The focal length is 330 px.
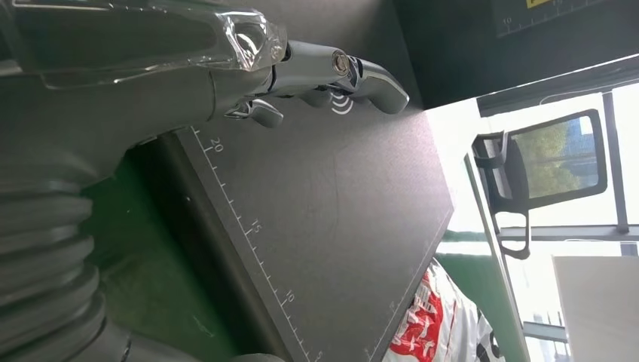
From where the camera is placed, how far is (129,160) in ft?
0.605
